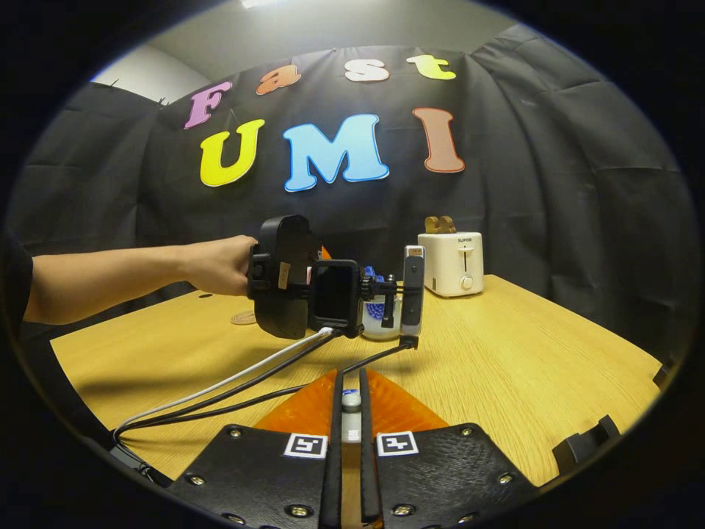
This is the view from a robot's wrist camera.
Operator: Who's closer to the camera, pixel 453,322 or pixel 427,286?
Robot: I'd say pixel 453,322.
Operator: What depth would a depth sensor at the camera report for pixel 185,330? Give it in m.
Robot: About 0.390 metres from the camera.
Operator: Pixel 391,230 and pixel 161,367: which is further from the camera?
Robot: Pixel 391,230 is farther.
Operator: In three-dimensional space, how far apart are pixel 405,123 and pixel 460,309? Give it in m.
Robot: It comes to 0.694 metres.
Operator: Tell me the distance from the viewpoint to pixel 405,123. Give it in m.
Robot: 0.662 metres, roughly.
